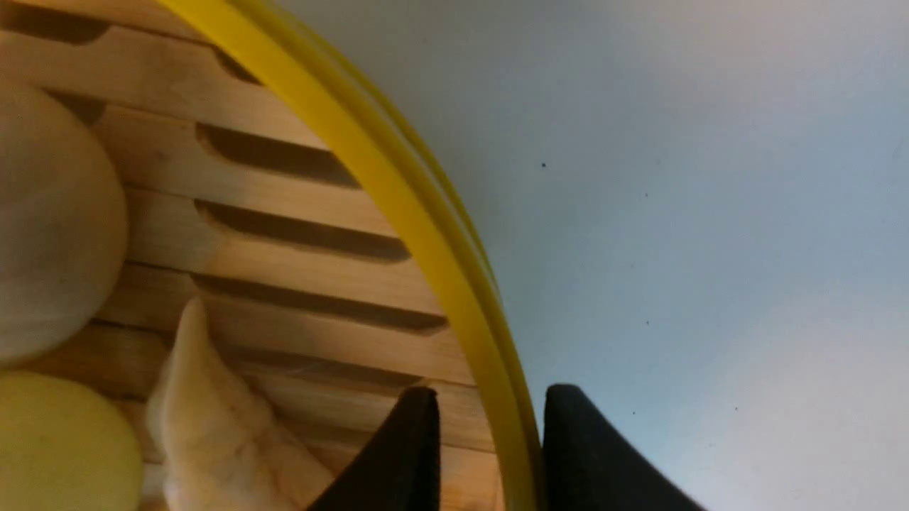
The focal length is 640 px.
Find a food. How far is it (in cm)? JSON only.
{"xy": [61, 190], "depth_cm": 9.7}
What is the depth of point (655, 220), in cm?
14.6
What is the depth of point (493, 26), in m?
0.134
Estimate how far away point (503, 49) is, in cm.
13.5
